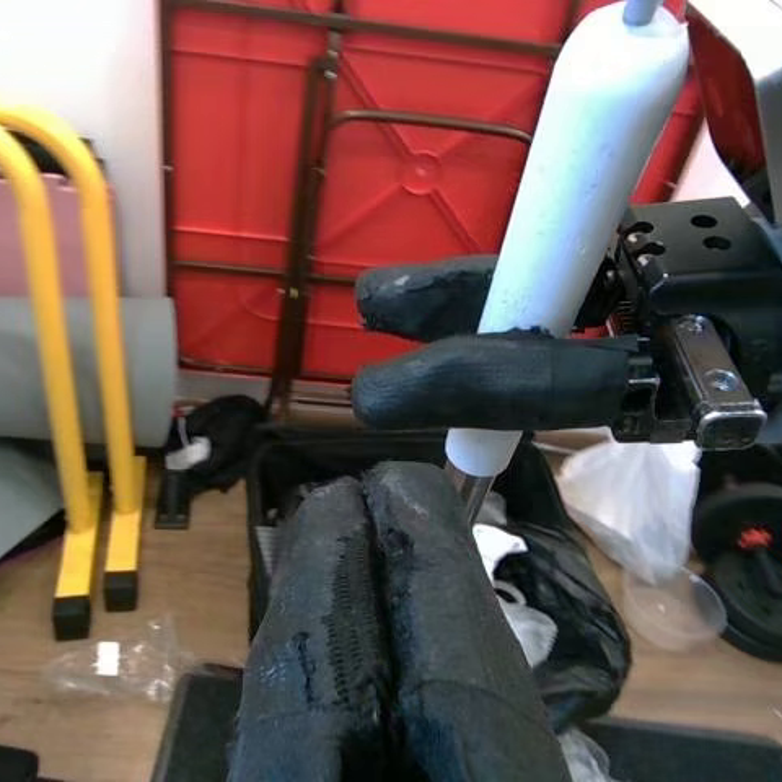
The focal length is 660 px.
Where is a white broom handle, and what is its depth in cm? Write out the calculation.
Location: (569, 197)
Opposite edges: (529, 156), (631, 190)
Apparent size = sqrt((631 - 529)**2 + (190 - 156)**2) = 108 px
Physical size ~ 2.2 cm
Depth = focal length * physical size / apparent size = 660 * 2.2 / 108 = 13.4 cm
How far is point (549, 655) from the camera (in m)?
0.841
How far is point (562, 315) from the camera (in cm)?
16.0
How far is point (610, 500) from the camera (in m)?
1.153
